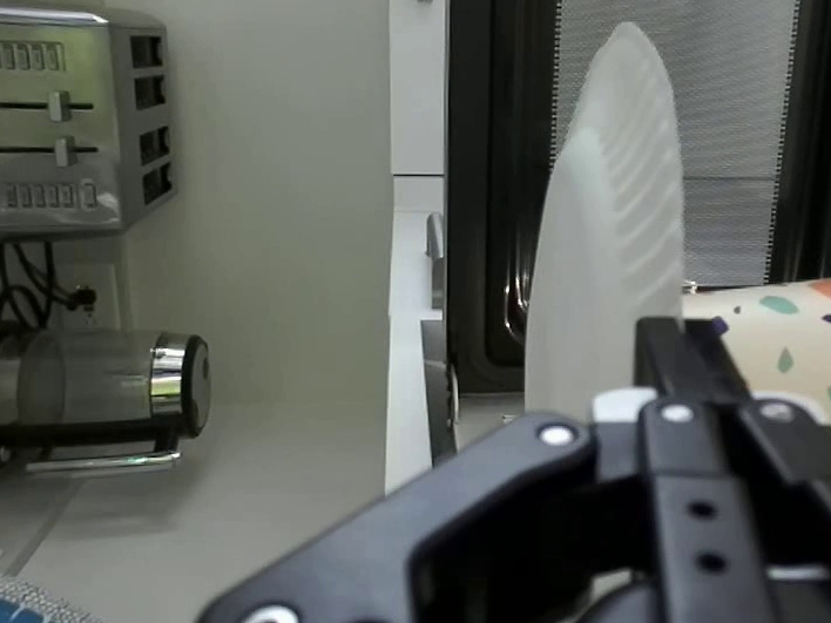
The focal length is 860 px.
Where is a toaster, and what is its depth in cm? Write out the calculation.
Location: (54, 140)
Opposite edges: (41, 3), (55, 235)
Size in pixels = sqrt((55 - 41)^2 + (235 - 3)^2) = 232 px
Actual size ≈ 24.3 cm
Depth = focal length * actual size / size in pixels = 860 * 24.3 / 232 = 90.1 cm
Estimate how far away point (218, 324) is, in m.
1.277
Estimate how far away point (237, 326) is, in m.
1.281
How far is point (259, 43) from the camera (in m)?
1.197
